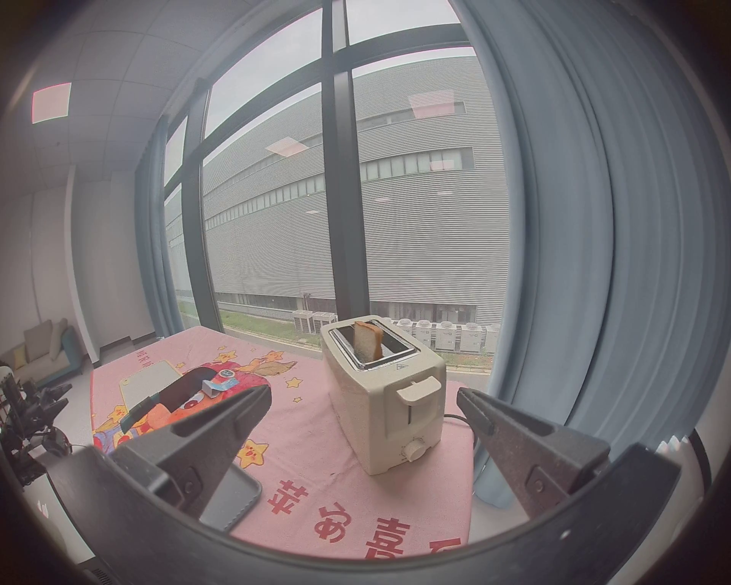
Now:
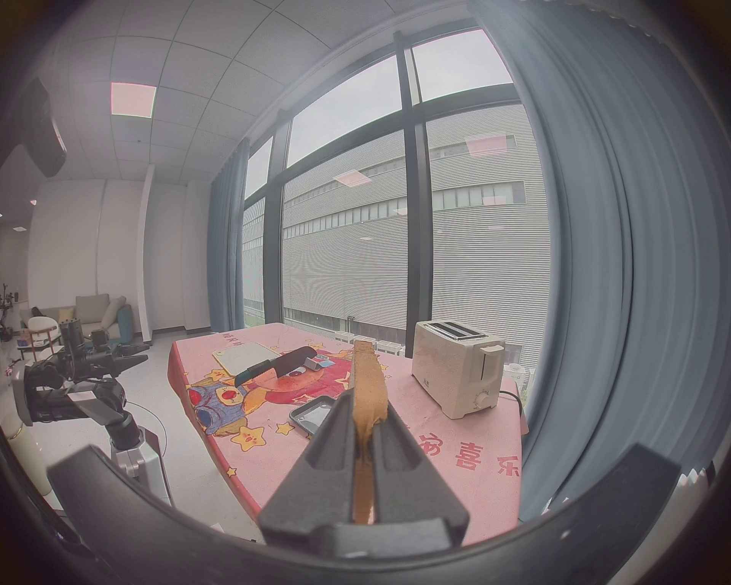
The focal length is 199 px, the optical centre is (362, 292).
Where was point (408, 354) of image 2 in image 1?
hidden
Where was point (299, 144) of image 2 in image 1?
[216, 111]
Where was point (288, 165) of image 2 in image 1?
[204, 137]
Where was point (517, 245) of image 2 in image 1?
[465, 206]
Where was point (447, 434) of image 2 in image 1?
[359, 504]
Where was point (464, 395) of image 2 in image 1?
[382, 451]
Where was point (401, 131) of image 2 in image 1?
[319, 85]
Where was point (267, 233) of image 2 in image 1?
[186, 220]
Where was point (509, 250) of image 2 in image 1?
[456, 212]
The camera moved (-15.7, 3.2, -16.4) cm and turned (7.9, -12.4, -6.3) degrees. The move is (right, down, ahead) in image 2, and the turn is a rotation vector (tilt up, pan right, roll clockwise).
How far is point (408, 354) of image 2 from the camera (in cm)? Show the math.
In image 1: hidden, so can't triangulate
Estimated depth ≈ 95.0 cm
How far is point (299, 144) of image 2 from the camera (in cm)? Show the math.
In image 1: (216, 111)
Lens distortion: too large to triangulate
Estimated depth ≈ 164.2 cm
